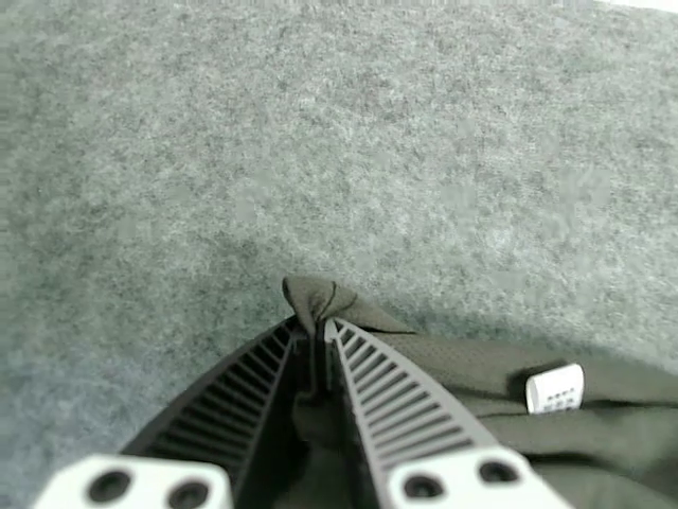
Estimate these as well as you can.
Does the camera see point (213,480) from a shorter distance than point (378,354)? Answer yes or no.
yes

So how far away from us is point (423,444) in this picture? I need it in cm. Use a full sentence.
From where the picture was taken, point (423,444) is about 8.4 cm away.

How far off is point (225,435) from whoever took this picture? I need it in cm. Use a full sentence.
The camera's distance to point (225,435) comes out to 8.7 cm.

Work out whether point (136,484) or point (262,379) is the more distant one. Use a full sentence.
In this photo, of point (136,484) and point (262,379), the more distant one is point (262,379).

